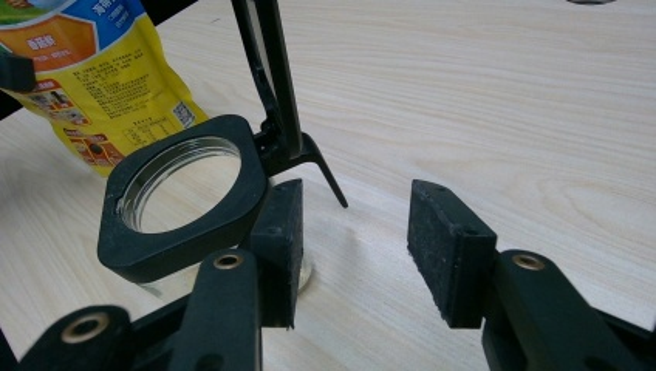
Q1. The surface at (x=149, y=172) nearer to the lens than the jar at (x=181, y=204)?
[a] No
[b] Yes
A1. [b] Yes

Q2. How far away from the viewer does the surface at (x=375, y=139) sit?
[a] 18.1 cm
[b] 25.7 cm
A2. [b] 25.7 cm

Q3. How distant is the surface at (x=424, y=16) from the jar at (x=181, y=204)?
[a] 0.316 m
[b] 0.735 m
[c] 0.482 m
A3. [a] 0.316 m

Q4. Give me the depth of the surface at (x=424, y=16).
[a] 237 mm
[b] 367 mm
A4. [b] 367 mm

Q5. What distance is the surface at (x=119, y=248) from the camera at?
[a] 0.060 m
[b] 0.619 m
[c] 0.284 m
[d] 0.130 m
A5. [d] 0.130 m

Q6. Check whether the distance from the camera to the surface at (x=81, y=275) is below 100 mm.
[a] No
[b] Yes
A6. [a] No

